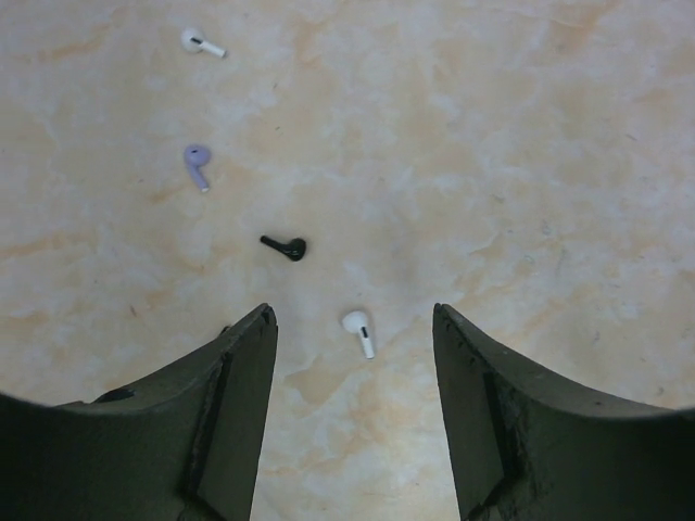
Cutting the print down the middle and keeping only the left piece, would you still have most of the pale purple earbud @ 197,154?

Yes

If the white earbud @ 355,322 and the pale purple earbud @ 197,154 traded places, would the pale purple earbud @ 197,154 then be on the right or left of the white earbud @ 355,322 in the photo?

Right

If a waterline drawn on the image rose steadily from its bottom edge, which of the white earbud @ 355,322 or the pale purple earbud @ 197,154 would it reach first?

The white earbud

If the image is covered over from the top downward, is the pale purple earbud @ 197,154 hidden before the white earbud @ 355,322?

Yes

